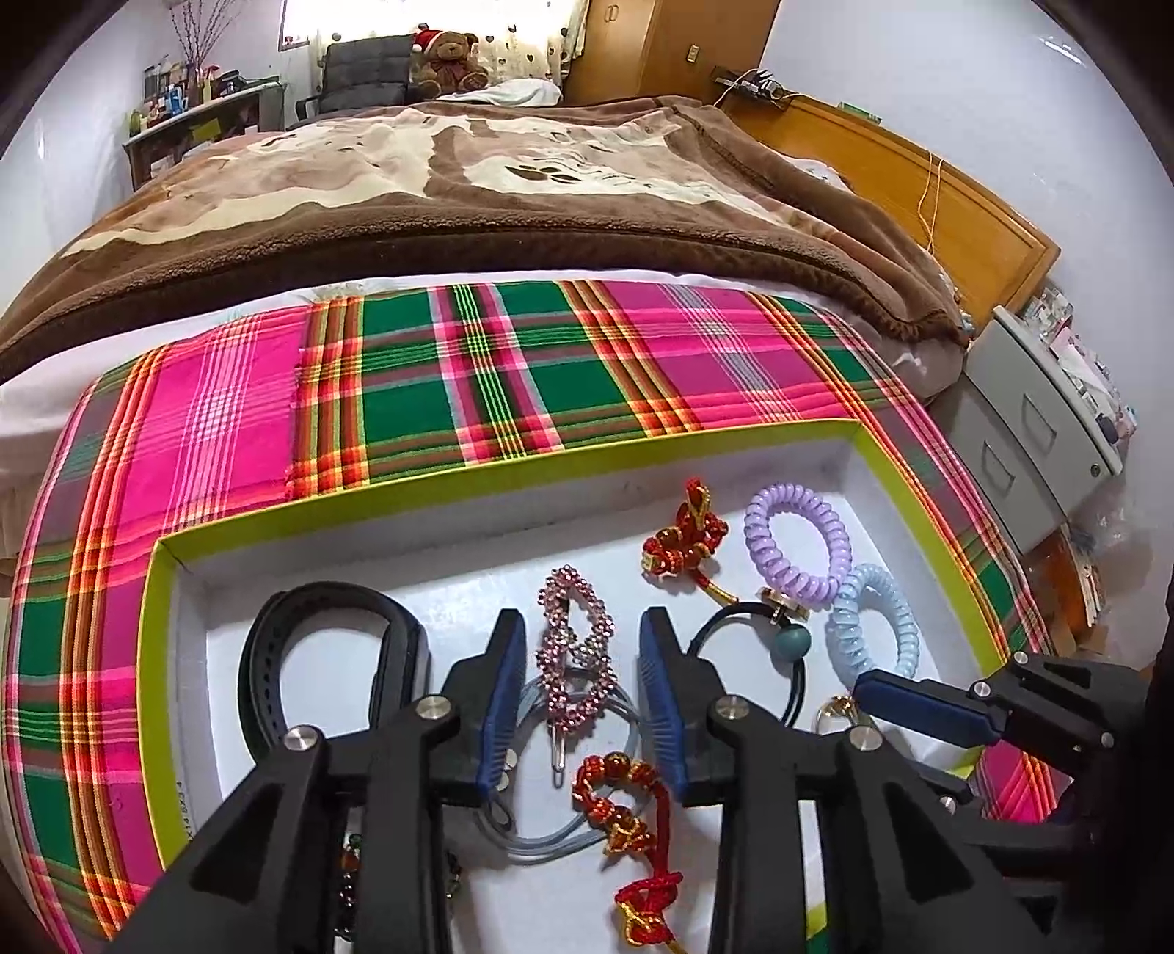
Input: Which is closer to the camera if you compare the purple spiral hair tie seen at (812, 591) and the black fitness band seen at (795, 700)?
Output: the black fitness band
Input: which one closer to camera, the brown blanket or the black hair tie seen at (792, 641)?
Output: the black hair tie
